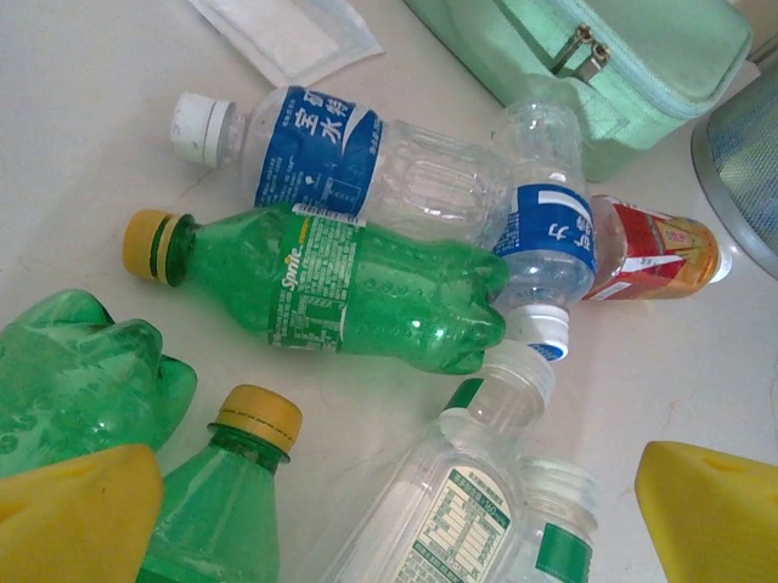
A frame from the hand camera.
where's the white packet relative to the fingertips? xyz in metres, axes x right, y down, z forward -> (-0.060, -0.195, 0.212)
